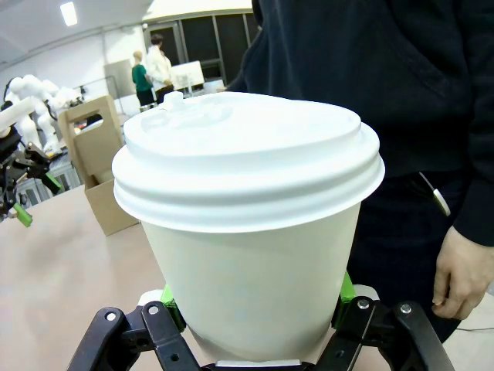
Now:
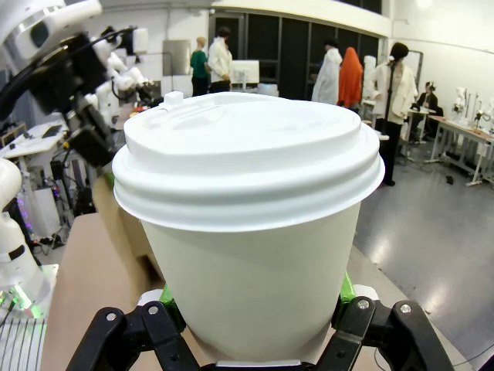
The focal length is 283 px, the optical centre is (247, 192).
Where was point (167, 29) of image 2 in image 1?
[105, 54]
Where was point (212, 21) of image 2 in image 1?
[147, 35]
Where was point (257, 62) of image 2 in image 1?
[198, 63]
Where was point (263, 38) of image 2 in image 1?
[201, 40]
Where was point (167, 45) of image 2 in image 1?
[108, 69]
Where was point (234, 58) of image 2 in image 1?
[174, 64]
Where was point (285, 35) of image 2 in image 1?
[221, 32]
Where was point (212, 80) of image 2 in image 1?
[156, 89]
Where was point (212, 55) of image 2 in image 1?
[149, 63]
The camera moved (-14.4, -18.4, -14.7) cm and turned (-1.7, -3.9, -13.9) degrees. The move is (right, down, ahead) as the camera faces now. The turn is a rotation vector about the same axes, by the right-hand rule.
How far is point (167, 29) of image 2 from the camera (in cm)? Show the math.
In image 1: (105, 54)
Lens distortion: too large to triangulate
Depth ≈ 479.8 cm
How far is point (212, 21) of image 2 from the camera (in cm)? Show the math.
In image 1: (147, 35)
Lens distortion: too large to triangulate
Depth ≈ 497.1 cm
